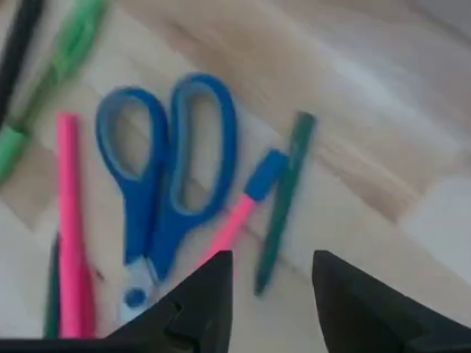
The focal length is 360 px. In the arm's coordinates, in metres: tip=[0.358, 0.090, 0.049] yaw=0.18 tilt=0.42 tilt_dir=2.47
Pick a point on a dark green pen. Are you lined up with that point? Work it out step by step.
Dark green pen: pixel (283, 194)
Spot straight below the gripper: (300, 236)
Error right in the image: about -0.008 m
Error up in the image: about 0.020 m
Image right, in the arm's axes = (cos(yaw), sin(yaw)) = (cos(0.18), sin(0.18)) = (0.984, 0.179)
Image up, in the arm's axes = (-sin(yaw), cos(yaw)) = (-0.179, 0.984)
Move = error right * image right + error up * image up = -0.008 * (0.984, 0.179) + 0.020 * (-0.179, 0.984) = (-0.011, 0.018) m
Target = tip + move = (0.358, 0.090) + (-0.011, 0.018) = (0.347, 0.108) m
Distance to move = sqrt((-0.011)^2 + 0.018^2) = 0.021 m
Lined up (within 0.02 m)? 0.021 >= 0.02, so no
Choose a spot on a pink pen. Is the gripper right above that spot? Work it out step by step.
Pink pen: pixel (72, 224)
Spot straight below the gripper: (300, 236)
Error right in the image: about -0.123 m
Error up in the image: about 0.002 m
Image right, in the arm's axes = (cos(yaw), sin(yaw)) = (cos(0.18), sin(0.18)) = (0.984, 0.179)
Image up, in the arm's axes = (-sin(yaw), cos(yaw)) = (-0.179, 0.984)
Move = error right * image right + error up * image up = -0.123 * (0.984, 0.179) + 0.002 * (-0.179, 0.984) = (-0.121, -0.020) m
Target = tip + move = (0.358, 0.090) + (-0.121, -0.020) = (0.237, 0.070) m
Distance to move = sqrt((-0.121)^2 + (-0.020)^2) = 0.123 m
Lined up (within 0.02 m)? 0.123 >= 0.02, so no
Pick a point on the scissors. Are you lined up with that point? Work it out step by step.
Scissors: pixel (158, 184)
Spot straight below the gripper: (300, 236)
Error right in the image: about -0.070 m
Error up in the image: about 0.024 m
Image right, in the arm's axes = (cos(yaw), sin(yaw)) = (cos(0.18), sin(0.18)) = (0.984, 0.179)
Image up, in the arm's axes = (-sin(yaw), cos(yaw)) = (-0.179, 0.984)
Move = error right * image right + error up * image up = -0.070 * (0.984, 0.179) + 0.024 * (-0.179, 0.984) = (-0.073, 0.011) m
Target = tip + move = (0.358, 0.090) + (-0.073, 0.011) = (0.285, 0.101) m
Distance to move = sqrt((-0.073)^2 + 0.011^2) = 0.074 m
Lined up (within 0.02 m)? 0.074 >= 0.02, so no
